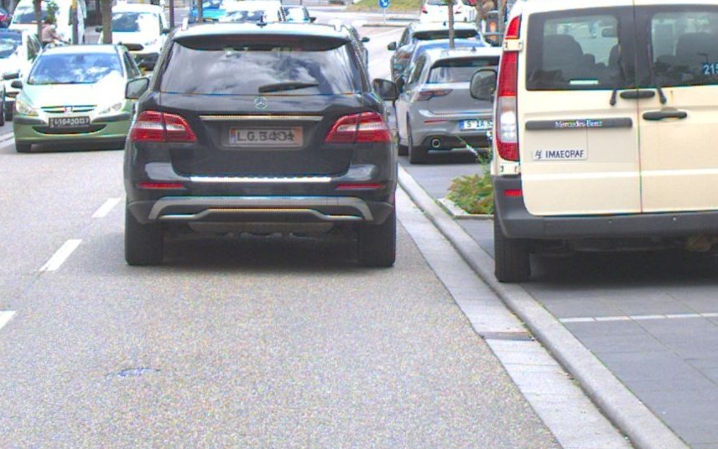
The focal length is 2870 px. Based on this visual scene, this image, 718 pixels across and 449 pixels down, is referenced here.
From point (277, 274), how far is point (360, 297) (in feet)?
5.52

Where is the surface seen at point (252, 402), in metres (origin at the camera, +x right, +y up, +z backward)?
(-0.47, -0.78, -12.76)

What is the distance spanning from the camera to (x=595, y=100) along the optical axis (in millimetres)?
17904

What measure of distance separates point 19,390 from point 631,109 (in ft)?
19.3

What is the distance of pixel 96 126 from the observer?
4162cm

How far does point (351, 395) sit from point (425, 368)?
1.23m

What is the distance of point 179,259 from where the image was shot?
1991 centimetres

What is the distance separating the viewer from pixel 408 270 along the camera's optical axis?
2004 cm

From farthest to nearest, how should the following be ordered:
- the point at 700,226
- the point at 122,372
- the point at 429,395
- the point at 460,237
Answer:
the point at 460,237 → the point at 700,226 → the point at 122,372 → the point at 429,395

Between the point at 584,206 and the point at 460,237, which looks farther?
the point at 460,237

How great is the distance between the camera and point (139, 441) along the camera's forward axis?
11450 mm

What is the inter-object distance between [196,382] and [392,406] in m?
1.16

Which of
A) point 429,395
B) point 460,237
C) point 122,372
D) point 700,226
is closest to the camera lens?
point 429,395

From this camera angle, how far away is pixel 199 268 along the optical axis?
20.0 m

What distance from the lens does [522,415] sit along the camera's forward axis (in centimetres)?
1244

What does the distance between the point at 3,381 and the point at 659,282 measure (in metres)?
5.92

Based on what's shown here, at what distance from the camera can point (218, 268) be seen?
20.0m

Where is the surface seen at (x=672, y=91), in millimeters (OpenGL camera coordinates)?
(1938, 821, -17804)

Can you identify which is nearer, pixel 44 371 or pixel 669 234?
pixel 44 371

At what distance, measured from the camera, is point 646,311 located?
16880 mm

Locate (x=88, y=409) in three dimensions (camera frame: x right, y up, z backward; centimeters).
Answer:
(-117, -80, -1248)

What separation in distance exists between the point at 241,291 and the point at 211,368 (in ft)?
14.0

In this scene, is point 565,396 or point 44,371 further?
point 44,371
